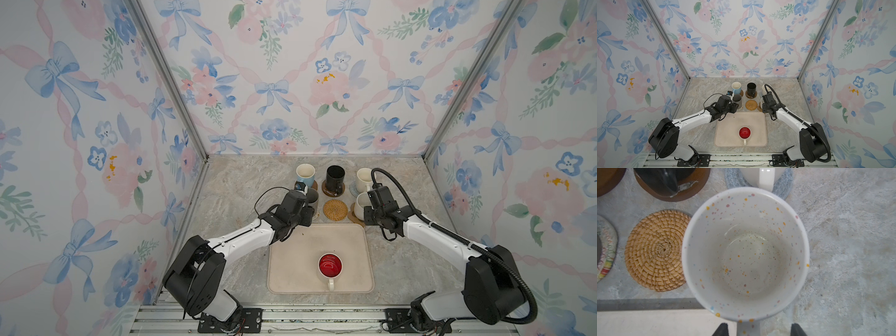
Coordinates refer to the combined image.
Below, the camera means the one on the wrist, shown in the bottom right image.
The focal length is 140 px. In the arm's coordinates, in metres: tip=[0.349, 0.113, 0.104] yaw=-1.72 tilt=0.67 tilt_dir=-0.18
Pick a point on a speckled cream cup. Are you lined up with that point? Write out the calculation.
Speckled cream cup: pixel (745, 254)
Spot straight below the gripper: (757, 329)
Offset right in the picture ≈ -0.014 m
Offset up in the picture ≈ 0.067 m
Picture right, in the arm's axes = (cos(yaw), sin(yaw)) = (cos(-1.72), sin(-1.72)) = (-0.149, -0.989)
Picture up, in the arm's axes = (-sin(yaw), cos(yaw)) = (0.989, -0.149)
Move = offset right × picture right + offset up × picture up = -0.014 × (-0.149, -0.989) + 0.067 × (0.989, -0.149) = (0.068, 0.004) m
Target = tip + move = (0.349, 0.113) + (0.068, 0.004) = (0.417, 0.117) m
Length of the move = √(0.068² + 0.004²) = 0.068 m
Lined up (within 0.02 m)? 0.068 ≥ 0.02, so no
